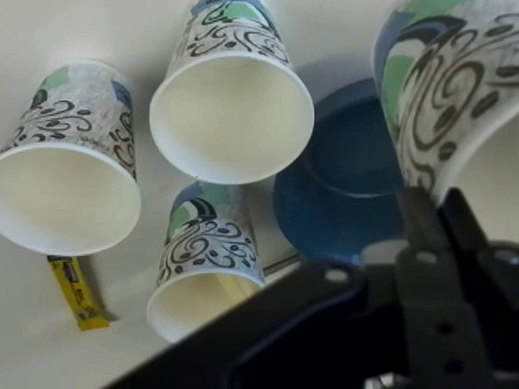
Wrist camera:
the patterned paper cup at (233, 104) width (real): 84 mm
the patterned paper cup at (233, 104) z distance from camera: 408 mm
